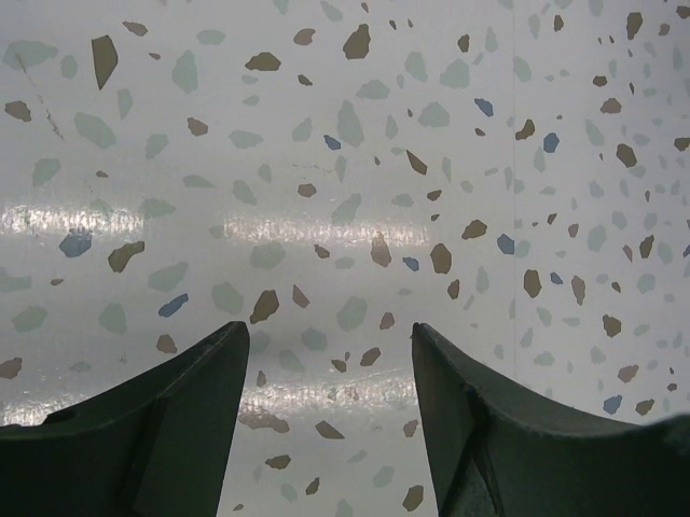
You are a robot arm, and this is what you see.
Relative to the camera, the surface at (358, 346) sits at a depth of 24.3 centimetres.
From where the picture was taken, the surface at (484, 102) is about 27.4 centimetres away.
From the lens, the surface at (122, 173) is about 20.7 centimetres away.
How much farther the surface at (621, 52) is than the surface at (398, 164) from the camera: 5.9 centimetres.
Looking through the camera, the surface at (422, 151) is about 25.9 centimetres away.
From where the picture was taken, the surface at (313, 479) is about 23.3 centimetres away.
